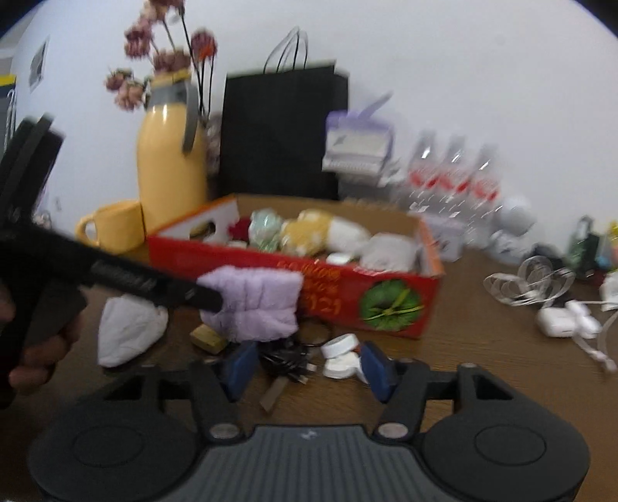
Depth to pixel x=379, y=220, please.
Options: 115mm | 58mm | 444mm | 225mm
444mm
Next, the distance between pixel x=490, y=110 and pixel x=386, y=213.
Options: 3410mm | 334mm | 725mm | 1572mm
334mm
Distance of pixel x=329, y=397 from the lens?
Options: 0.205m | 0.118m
0.205m
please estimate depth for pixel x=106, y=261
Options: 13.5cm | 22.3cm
13.5cm
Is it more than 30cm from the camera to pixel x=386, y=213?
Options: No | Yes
Yes
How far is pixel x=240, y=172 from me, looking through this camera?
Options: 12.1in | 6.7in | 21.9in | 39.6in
21.9in
